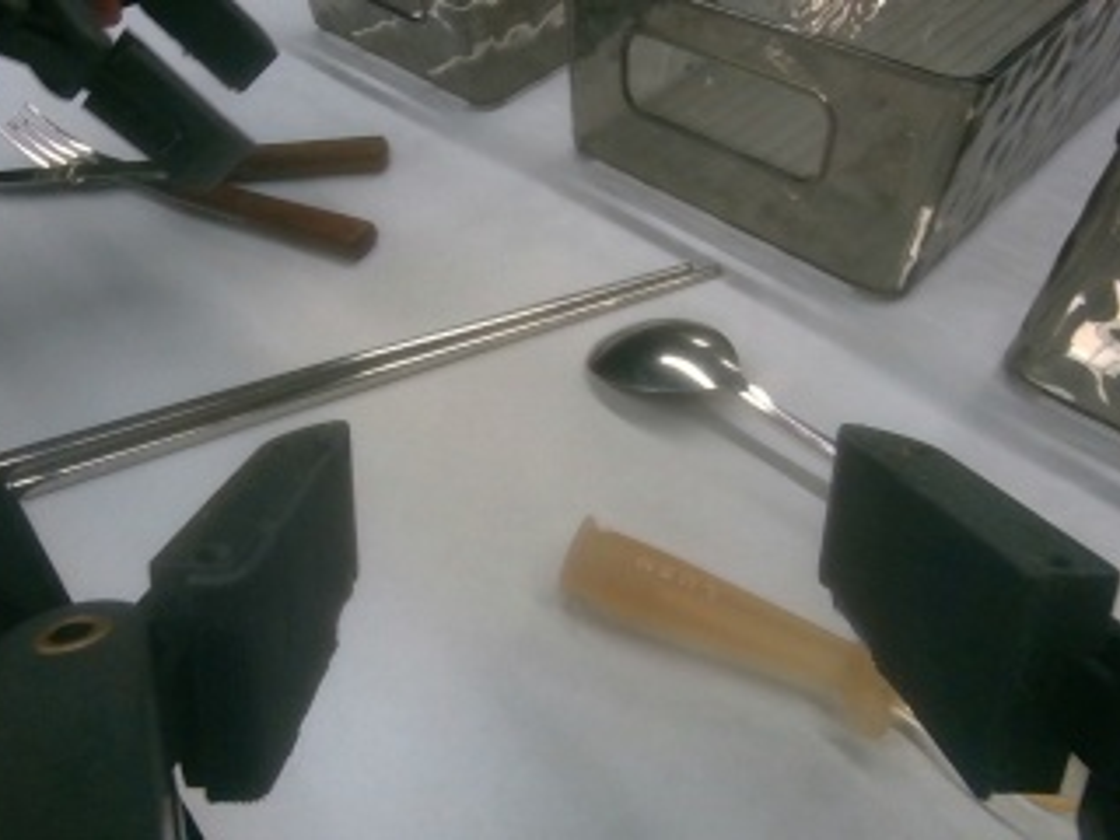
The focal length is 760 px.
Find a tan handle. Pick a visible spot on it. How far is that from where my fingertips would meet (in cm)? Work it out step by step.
Where the fingertips would meet: at (580, 464), depth ≈ 11.2 cm
Tan handle: at (642, 586), depth ≈ 17.9 cm
Ahead = object depth − fingertip depth = 17.9 − 11.2 = 6.7 cm
Right of the fingertips ≈ 2.0 cm
Down from the fingertips ≈ 3.3 cm
Distance = √(ahead² + right² + down²) = √(6.7² + 2.0² + 3.3²) = 7.7 cm
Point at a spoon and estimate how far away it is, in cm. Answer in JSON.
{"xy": [666, 358], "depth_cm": 23.4}
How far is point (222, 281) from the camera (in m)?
0.292
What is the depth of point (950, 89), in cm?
19.4
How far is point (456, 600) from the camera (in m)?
0.198
